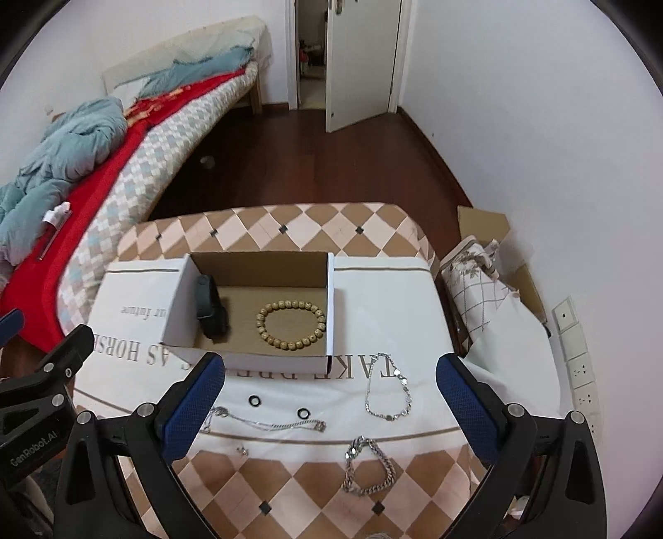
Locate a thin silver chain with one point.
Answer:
(388, 391)

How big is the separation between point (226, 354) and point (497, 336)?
641 mm

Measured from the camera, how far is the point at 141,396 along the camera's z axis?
0.243m

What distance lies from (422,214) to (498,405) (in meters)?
1.165

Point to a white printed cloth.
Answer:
(386, 298)

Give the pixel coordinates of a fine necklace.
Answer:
(269, 423)

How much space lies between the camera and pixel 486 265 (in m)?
0.683

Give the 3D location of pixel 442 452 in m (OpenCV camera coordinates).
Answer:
(0.129, 0.196, 0.224)

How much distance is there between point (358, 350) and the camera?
0.296 m

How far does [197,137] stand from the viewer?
29.46 inches

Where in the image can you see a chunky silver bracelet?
(369,466)

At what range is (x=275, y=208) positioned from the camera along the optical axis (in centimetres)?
42.9

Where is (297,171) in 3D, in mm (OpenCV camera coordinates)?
(-170, -585, 1262)

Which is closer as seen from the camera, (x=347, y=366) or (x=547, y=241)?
(x=347, y=366)

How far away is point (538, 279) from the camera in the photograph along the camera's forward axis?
2.105 feet

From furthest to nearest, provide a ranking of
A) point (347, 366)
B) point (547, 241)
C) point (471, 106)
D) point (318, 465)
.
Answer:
point (471, 106) > point (547, 241) > point (347, 366) > point (318, 465)

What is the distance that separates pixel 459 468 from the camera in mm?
208

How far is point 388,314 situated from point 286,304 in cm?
13.2

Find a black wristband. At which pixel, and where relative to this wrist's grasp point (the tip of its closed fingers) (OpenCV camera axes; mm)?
(210, 308), offset (-137, -6, 139)

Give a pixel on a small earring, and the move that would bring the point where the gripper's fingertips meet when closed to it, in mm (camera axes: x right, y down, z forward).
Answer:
(243, 451), offset (-96, 150, 95)

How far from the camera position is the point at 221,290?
0.336 m

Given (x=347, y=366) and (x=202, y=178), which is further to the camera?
(x=202, y=178)

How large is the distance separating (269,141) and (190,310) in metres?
1.558
